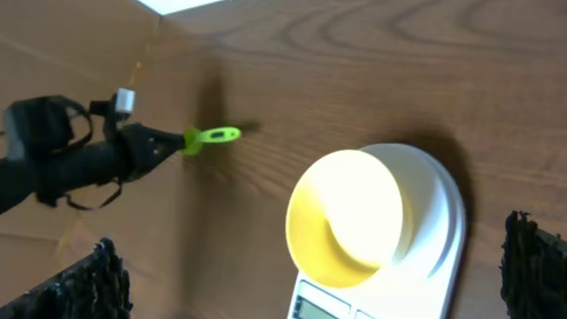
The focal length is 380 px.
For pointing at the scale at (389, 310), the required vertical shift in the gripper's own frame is down.
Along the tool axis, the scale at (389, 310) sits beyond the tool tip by 16.5 cm.
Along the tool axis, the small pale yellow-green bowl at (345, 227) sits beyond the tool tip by 22.2 cm.
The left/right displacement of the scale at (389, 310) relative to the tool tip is 7.6 cm to the right.
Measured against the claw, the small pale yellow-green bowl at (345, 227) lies right.
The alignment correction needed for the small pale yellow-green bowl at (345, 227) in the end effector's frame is 4.1 cm to the right and 16.4 cm down.
